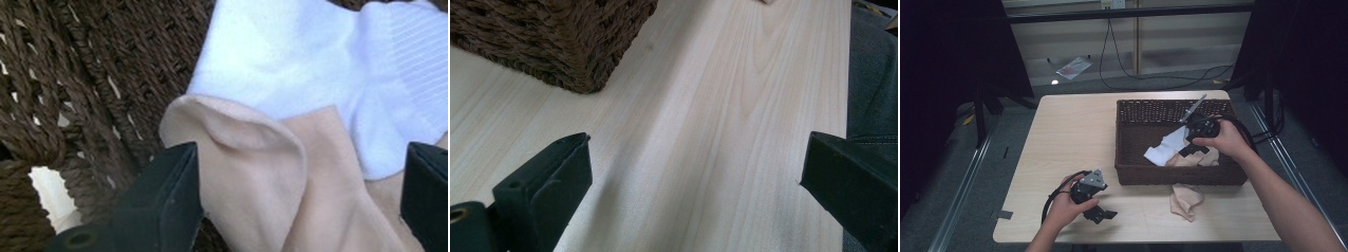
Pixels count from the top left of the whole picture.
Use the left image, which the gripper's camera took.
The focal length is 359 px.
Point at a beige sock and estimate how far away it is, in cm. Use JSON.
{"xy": [284, 187], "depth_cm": 15.1}
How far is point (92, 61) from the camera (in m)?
0.204
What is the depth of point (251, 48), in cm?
18.4
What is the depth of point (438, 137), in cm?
16.1
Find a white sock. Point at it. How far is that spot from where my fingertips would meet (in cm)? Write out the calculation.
Where the fingertips would meet: pixel (297, 165), depth ≈ 11.2 cm
White sock: pixel (317, 53), depth ≈ 18.5 cm
Ahead = object depth - fingertip depth = 18.5 - 11.2 = 7.3 cm
Right of the fingertips ≈ 1.6 cm
Down from the fingertips ≈ -5.4 cm
Distance = √(ahead² + right² + down²) = √(7.3² + 1.6² + (-5.4)²) = 9.2 cm
